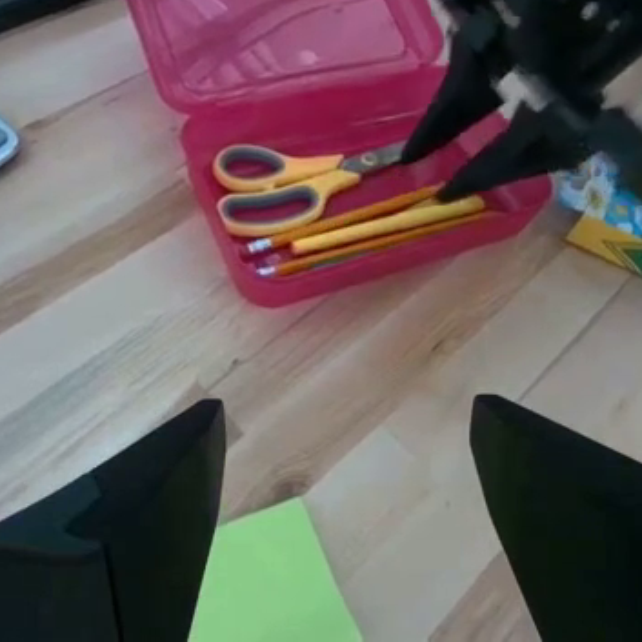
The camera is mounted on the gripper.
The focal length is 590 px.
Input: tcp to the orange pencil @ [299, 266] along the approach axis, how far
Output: Around 25.6 centimeters to go.
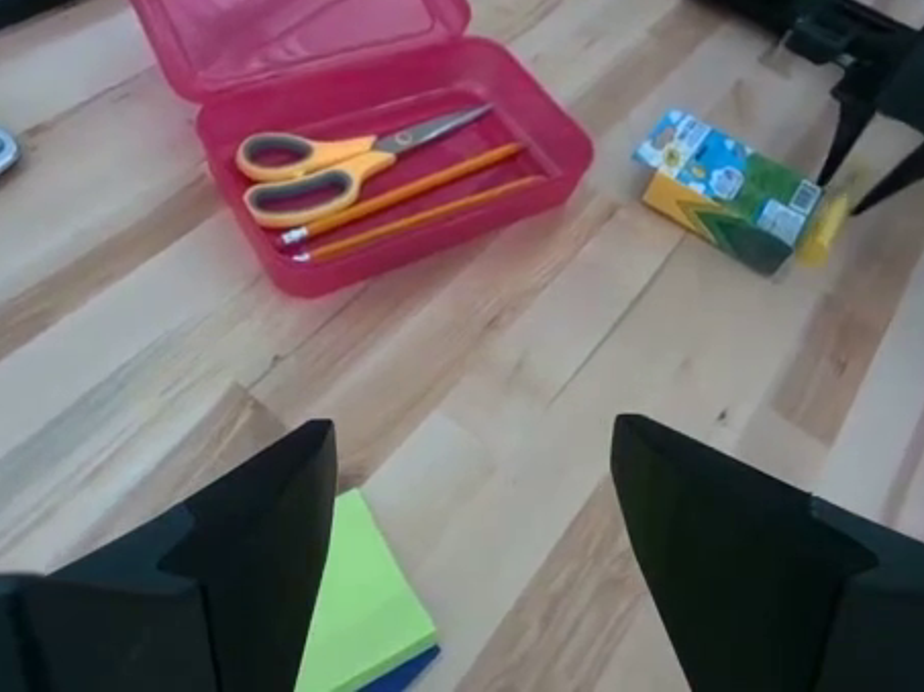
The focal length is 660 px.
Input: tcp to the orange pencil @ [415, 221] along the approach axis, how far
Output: Around 30.4 centimeters to go.
